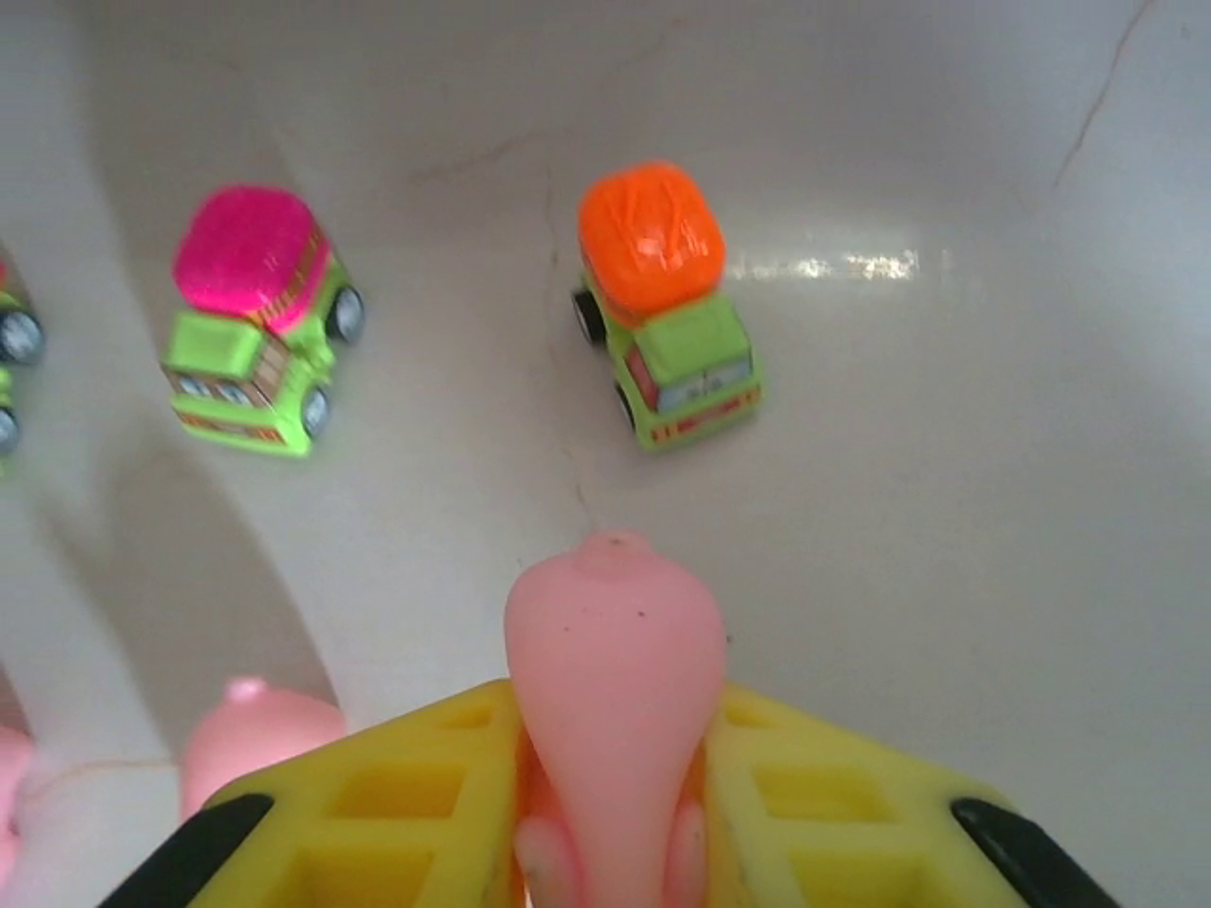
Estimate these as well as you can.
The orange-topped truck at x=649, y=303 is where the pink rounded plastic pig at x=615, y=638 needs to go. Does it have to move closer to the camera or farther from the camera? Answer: farther
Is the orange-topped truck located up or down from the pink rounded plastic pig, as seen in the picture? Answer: up
